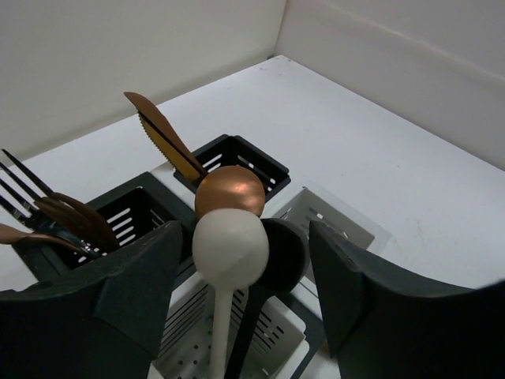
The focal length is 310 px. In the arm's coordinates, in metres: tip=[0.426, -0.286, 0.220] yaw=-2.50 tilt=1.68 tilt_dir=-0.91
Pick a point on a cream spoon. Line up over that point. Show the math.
Cream spoon: at (230, 246)
Spot straight below the gripper: (232, 271)
Error right in the image ≈ -0.003 m
Error up in the image ≈ 0.009 m
Image right, in the arm's axes = (cos(yaw), sin(yaw)) = (cos(-2.50), sin(-2.50)) = (-0.801, -0.598)
Image up, in the arm's axes = (-sin(yaw), cos(yaw)) = (0.598, -0.801)
Move = error right × image right + error up × image up = -0.003 × (-0.801, -0.598) + 0.009 × (0.598, -0.801) = (0.008, -0.005) m
New position = tip + move = (0.426, -0.286) + (0.008, -0.005) = (0.434, -0.291) m
Length of the move = √(0.008² + (-0.005)²) = 0.009 m
Lined up to begin with (within 0.02 m)? 0.009 < 0.02, so yes
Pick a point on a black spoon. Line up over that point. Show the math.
Black spoon: at (283, 254)
Spot straight below the gripper: (232, 271)
Error right in the image ≈ 0.032 m
Error up in the image ≈ 0.016 m
Image right, in the arm's axes = (cos(yaw), sin(yaw)) = (cos(-2.50), sin(-2.50)) = (-0.801, -0.598)
Image up, in the arm's axes = (-sin(yaw), cos(yaw)) = (0.598, -0.801)
Move = error right × image right + error up × image up = 0.032 × (-0.801, -0.598) + 0.016 × (0.598, -0.801) = (-0.016, -0.032) m
New position = tip + move = (0.426, -0.286) + (-0.016, -0.032) = (0.410, -0.318) m
Length of the move = √((-0.016)² + (-0.032)²) = 0.036 m
Lined up to begin with (within 0.02 m)? 0.036 ≥ 0.02, so no
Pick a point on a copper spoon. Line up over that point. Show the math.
Copper spoon: at (230, 191)
Spot straight below the gripper: (232, 271)
Error right in the image ≈ -0.006 m
Error up in the image ≈ 0.058 m
Image right, in the arm's axes = (cos(yaw), sin(yaw)) = (cos(-2.50), sin(-2.50)) = (-0.801, -0.598)
Image up, in the arm's axes = (-sin(yaw), cos(yaw)) = (0.598, -0.801)
Move = error right × image right + error up × image up = -0.006 × (-0.801, -0.598) + 0.058 × (0.598, -0.801) = (0.039, -0.043) m
New position = tip + move = (0.426, -0.286) + (0.039, -0.043) = (0.465, -0.329) m
Length of the move = √(0.039² + (-0.043)²) = 0.058 m
Lined up to begin with (within 0.02 m)? 0.058 ≥ 0.02, so no
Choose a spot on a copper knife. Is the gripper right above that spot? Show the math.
Copper knife: at (161, 130)
Spot straight below the gripper: (232, 271)
Error right in the image ≈ -0.065 m
Error up in the image ≈ 0.118 m
Image right, in the arm's axes = (cos(yaw), sin(yaw)) = (cos(-2.50), sin(-2.50)) = (-0.801, -0.598)
Image up, in the arm's axes = (-sin(yaw), cos(yaw)) = (0.598, -0.801)
Move = error right × image right + error up × image up = -0.065 × (-0.801, -0.598) + 0.118 × (0.598, -0.801) = (0.123, -0.056) m
New position = tip + move = (0.426, -0.286) + (0.123, -0.056) = (0.549, -0.342) m
Length of the move = √(0.123² + (-0.056)²) = 0.135 m
Lined up (within 0.02 m)? 0.135 ≥ 0.02, so no
